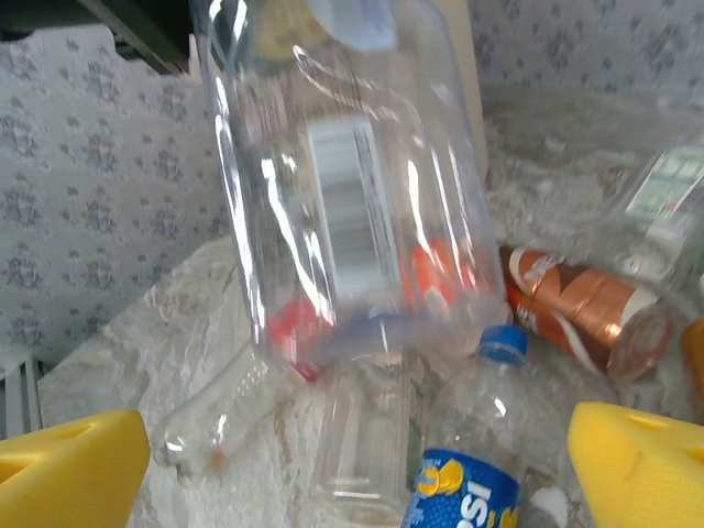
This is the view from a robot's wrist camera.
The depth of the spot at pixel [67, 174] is 54.3 cm.
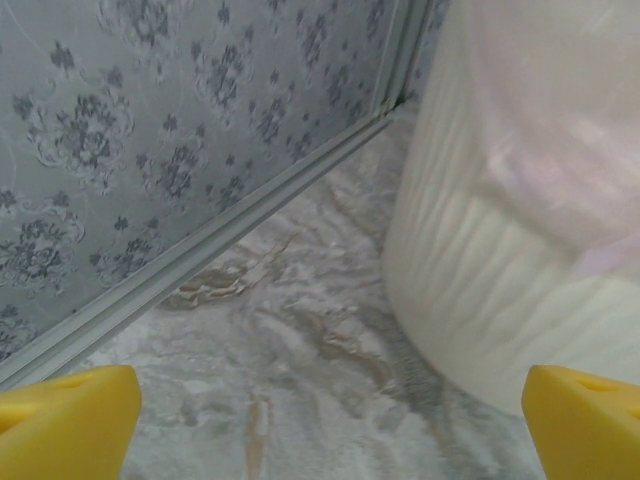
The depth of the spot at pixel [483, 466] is 23.2 cm.
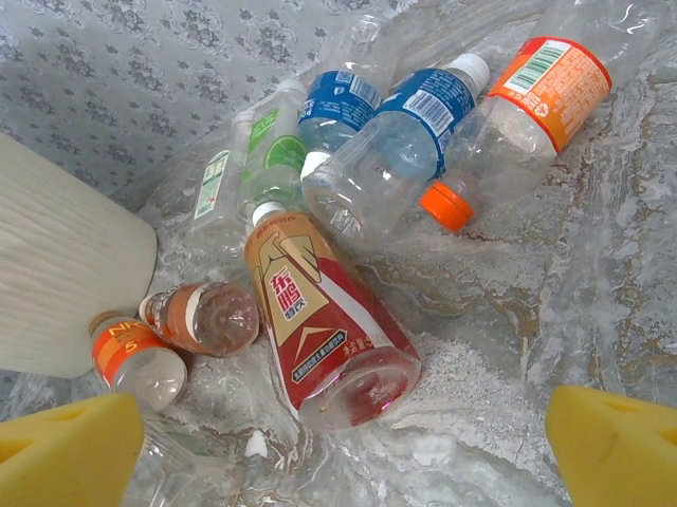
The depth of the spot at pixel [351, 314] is 21.3 cm.
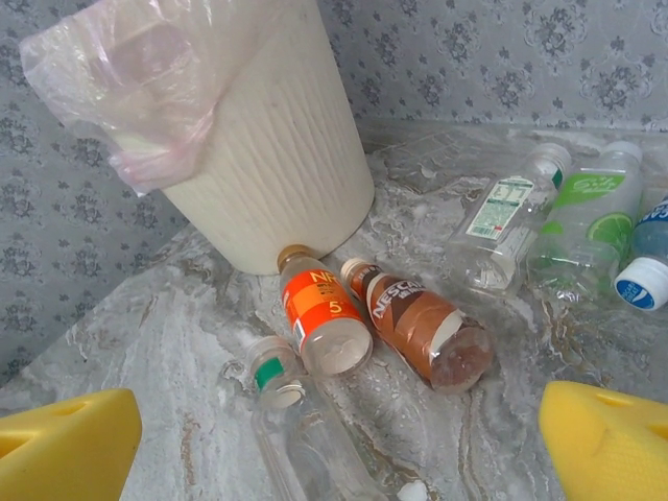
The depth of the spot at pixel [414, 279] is 39.5 cm.
